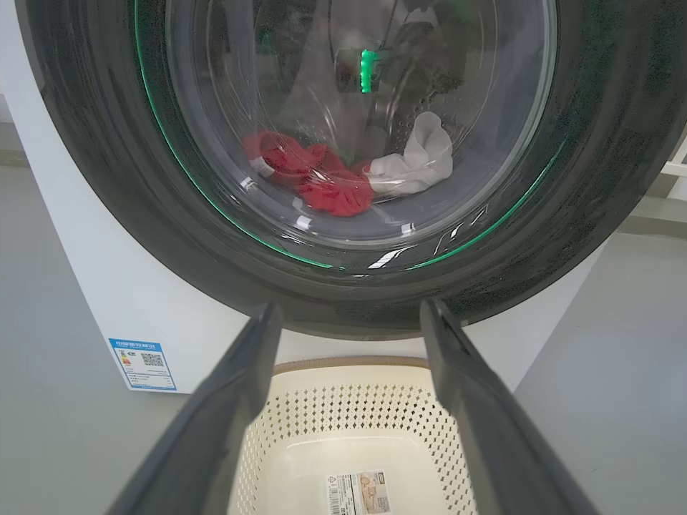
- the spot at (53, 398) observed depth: 487 millimeters.
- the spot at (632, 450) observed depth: 489 millimeters.
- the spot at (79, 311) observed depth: 615 millimeters.
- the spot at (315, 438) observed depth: 476 millimeters.
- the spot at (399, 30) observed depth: 295 millimeters.
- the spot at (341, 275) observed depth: 336 millimeters.
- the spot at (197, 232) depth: 309 millimeters.
